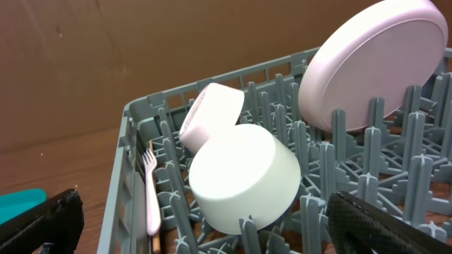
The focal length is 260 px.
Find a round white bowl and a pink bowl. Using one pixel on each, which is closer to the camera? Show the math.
Round white bowl: pixel (243, 178), depth ≈ 23.4 cm
Pink bowl: pixel (211, 114), depth ≈ 33.9 cm
Compare the depths: 23.4 < 33.9
Closer: round white bowl
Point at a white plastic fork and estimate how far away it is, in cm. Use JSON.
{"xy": [148, 194], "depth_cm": 32.9}
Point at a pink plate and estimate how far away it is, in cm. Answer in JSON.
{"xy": [371, 61], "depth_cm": 27.8}
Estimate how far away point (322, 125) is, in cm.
32.4
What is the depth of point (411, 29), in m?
0.265
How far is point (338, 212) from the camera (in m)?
0.088
